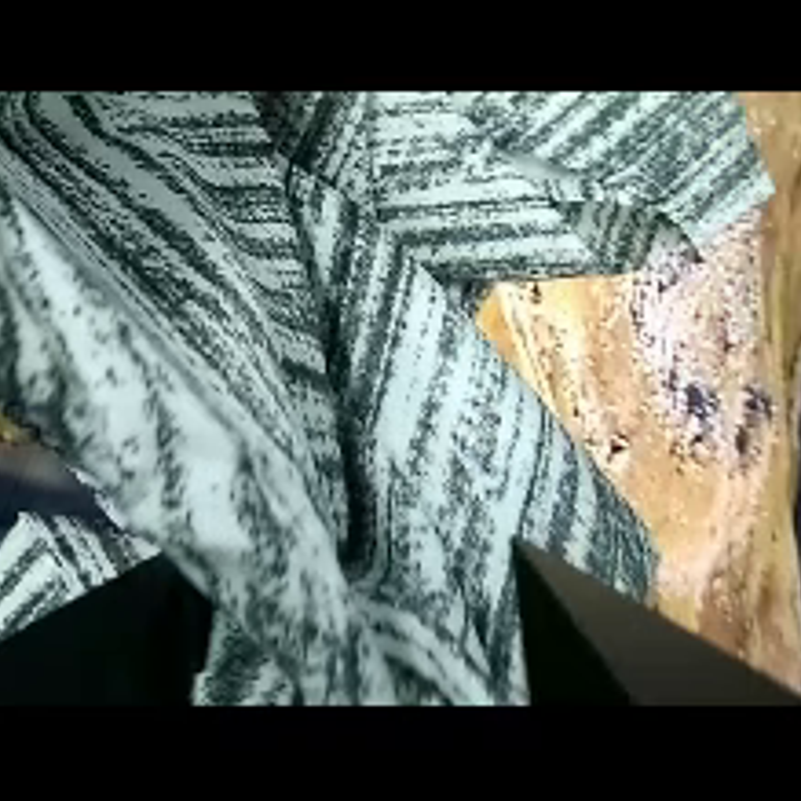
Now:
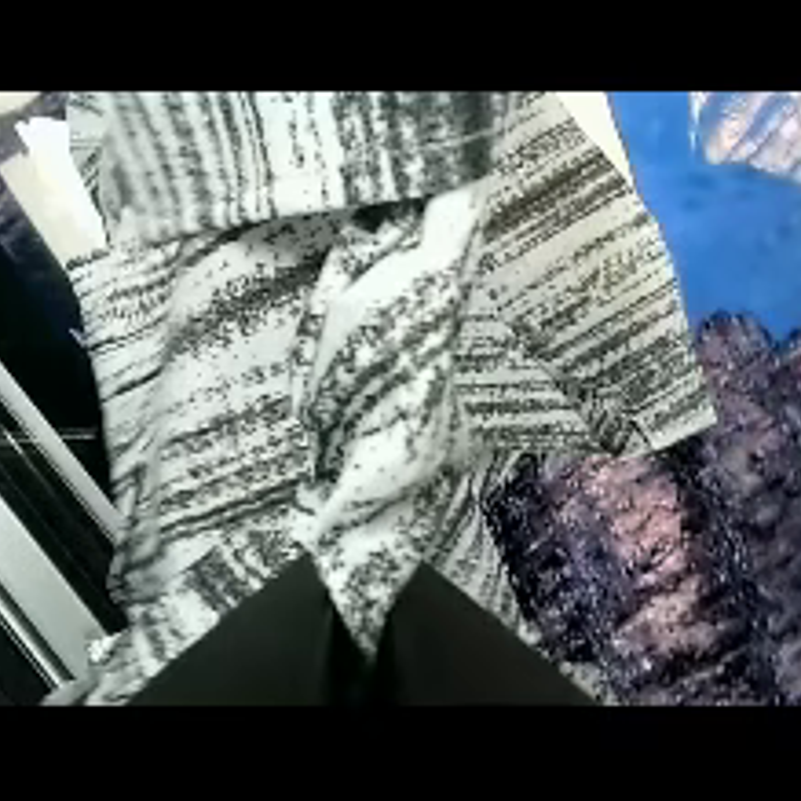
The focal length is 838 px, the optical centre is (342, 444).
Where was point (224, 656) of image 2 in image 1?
on the gripper
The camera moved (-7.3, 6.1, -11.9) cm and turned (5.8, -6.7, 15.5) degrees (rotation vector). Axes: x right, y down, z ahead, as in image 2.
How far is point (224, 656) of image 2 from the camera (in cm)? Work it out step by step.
Same point in image 1: it moves with the camera, so can't triangulate
Estimated depth ~ 10.2 cm
